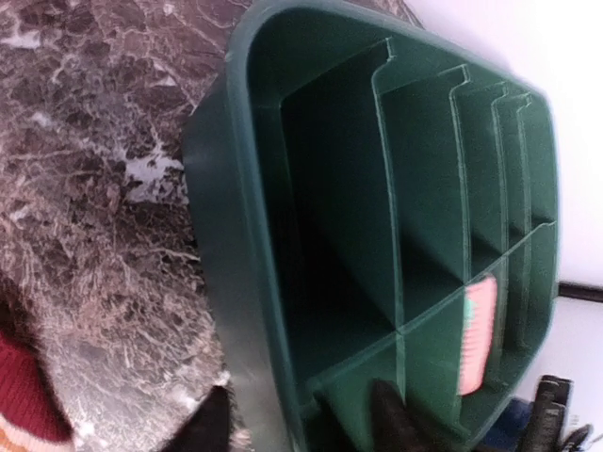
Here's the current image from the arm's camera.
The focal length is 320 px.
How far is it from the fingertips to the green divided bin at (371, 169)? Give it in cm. The gap is 9.1 cm.
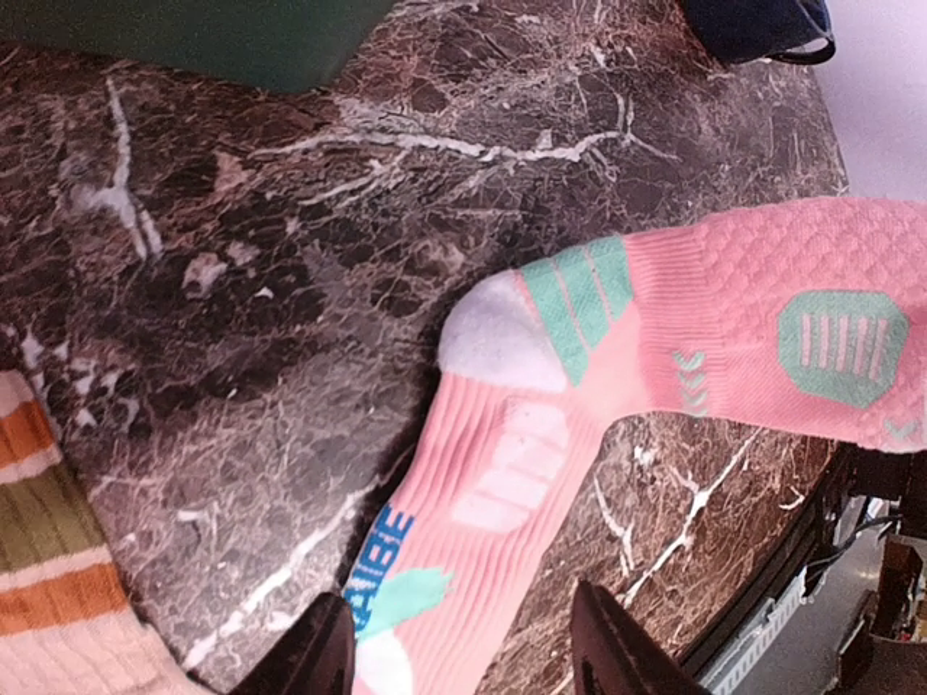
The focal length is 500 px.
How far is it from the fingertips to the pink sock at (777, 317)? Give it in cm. The gap is 13.9 cm.
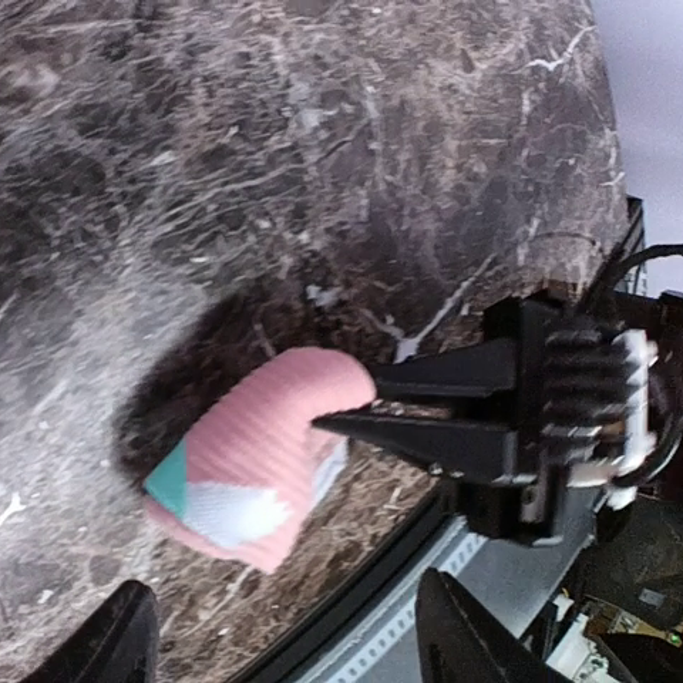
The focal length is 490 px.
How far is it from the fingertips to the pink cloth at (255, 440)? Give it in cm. The gap is 6.9 cm.
